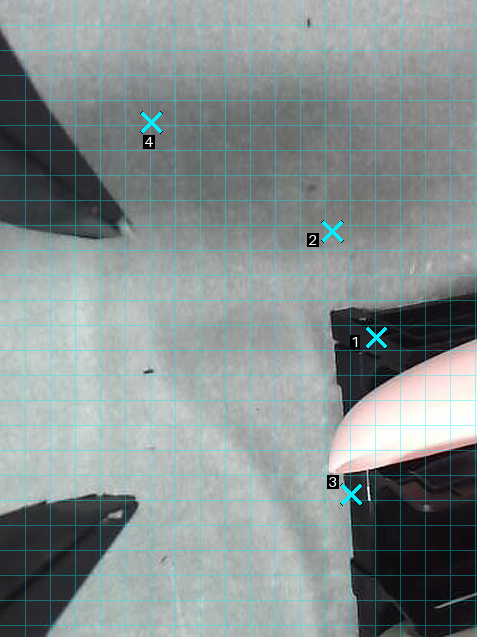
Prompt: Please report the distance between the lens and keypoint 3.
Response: 0.343 m

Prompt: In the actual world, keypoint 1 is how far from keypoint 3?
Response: 0.115 m

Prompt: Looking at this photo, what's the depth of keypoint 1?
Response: 0.278 m

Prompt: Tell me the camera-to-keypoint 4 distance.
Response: 0.280 m

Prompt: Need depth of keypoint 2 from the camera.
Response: 0.313 m

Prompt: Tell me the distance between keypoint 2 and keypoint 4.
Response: 0.103 m

